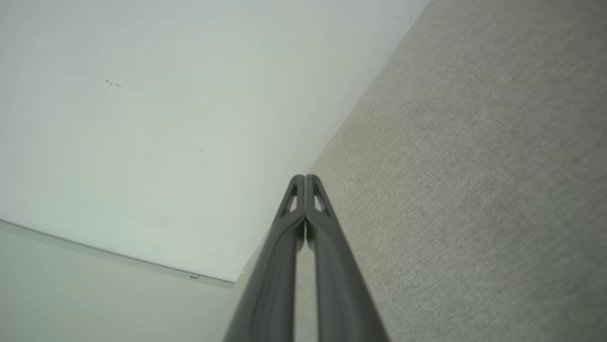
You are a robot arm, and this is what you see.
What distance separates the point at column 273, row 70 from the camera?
560mm
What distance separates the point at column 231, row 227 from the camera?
845mm
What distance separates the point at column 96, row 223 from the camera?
801mm
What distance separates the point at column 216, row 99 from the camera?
592mm
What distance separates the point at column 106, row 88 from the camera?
559mm
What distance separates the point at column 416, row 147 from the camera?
220mm
